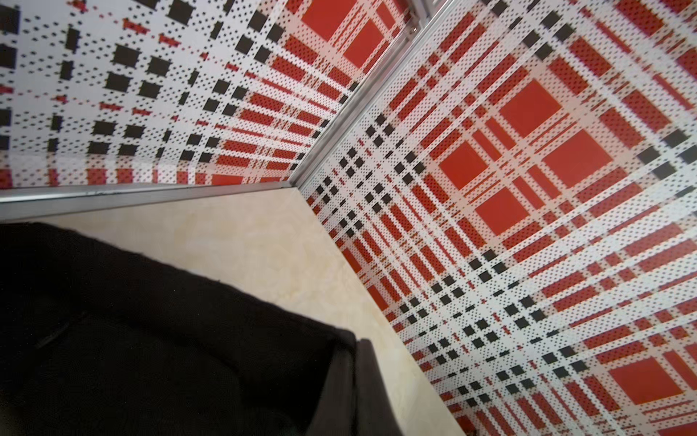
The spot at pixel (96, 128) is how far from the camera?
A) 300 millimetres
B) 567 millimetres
A)
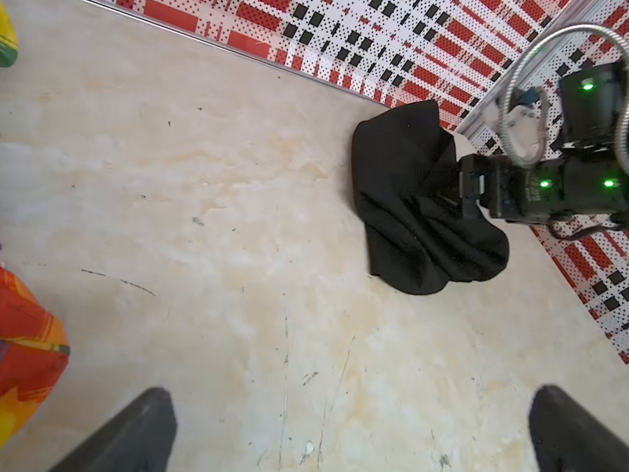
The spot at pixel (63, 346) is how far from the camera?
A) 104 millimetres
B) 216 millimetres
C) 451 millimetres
B)
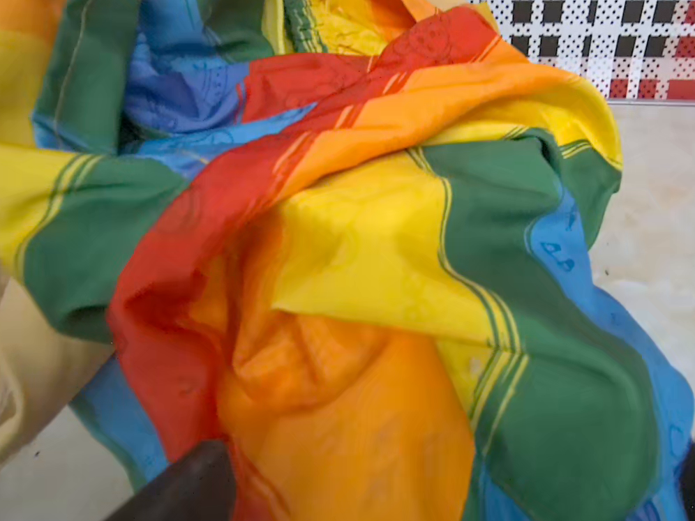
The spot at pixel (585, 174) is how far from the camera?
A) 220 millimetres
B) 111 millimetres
A)
